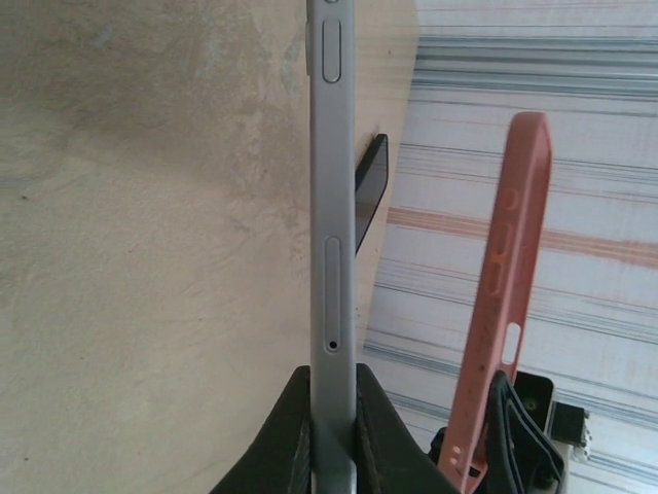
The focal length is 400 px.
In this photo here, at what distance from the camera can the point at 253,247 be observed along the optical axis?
9.29 inches

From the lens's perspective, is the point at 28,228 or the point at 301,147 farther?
the point at 301,147

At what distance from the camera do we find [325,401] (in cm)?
7.6

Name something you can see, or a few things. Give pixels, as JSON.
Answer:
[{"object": "case", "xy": [511, 298]}]

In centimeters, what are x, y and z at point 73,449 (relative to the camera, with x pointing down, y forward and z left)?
(7.2, 14.0, 8.9)

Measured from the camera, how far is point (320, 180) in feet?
0.250

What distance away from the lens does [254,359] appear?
26.4 cm

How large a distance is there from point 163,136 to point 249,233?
0.279 feet

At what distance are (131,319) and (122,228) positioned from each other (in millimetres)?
36

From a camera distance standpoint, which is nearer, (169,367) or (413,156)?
(169,367)

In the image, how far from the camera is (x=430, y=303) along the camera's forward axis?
646 millimetres

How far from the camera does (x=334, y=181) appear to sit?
76 millimetres

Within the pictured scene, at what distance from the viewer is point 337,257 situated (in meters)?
0.077

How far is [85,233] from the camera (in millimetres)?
129

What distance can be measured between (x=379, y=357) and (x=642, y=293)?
15.36 inches

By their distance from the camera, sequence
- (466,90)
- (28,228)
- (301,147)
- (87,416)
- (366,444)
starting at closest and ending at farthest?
(366,444) < (28,228) < (87,416) < (301,147) < (466,90)

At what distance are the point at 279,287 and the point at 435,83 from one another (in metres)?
0.511

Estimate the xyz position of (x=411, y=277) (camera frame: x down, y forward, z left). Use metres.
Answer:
(0.054, 0.656, -0.142)
